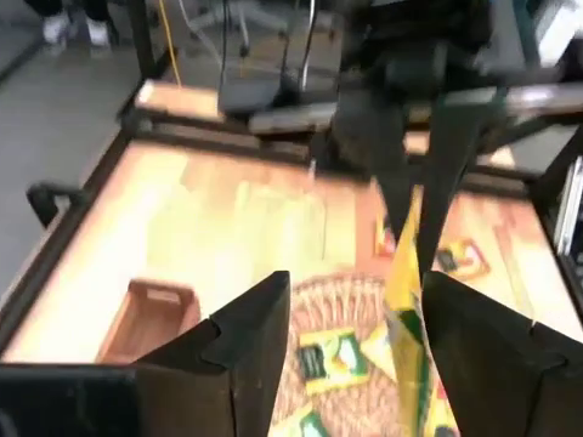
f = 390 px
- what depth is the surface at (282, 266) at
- 545 millimetres
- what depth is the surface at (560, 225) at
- 618 millimetres
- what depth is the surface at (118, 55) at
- 2399 millimetres
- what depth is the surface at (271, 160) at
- 685 millimetres
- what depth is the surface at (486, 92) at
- 154 millimetres
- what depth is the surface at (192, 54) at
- 2425 millimetres
